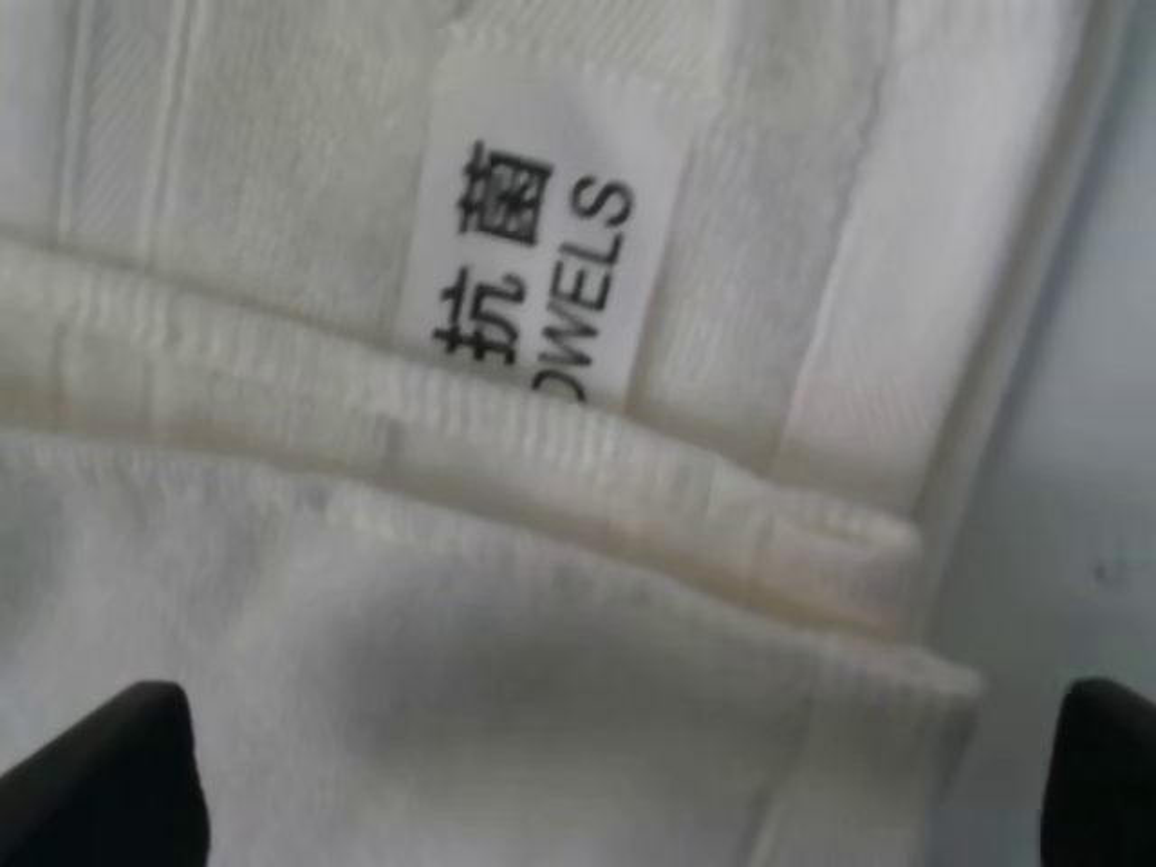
What's the label's width? Report lengths in cm. Return JSON.
=> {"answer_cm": 2.9}
